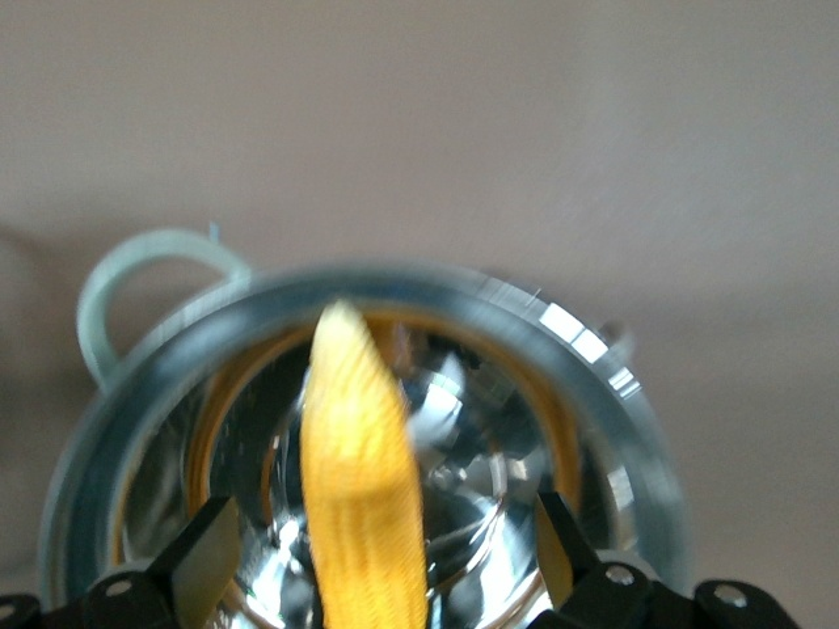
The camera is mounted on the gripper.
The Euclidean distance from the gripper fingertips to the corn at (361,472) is 37 mm.
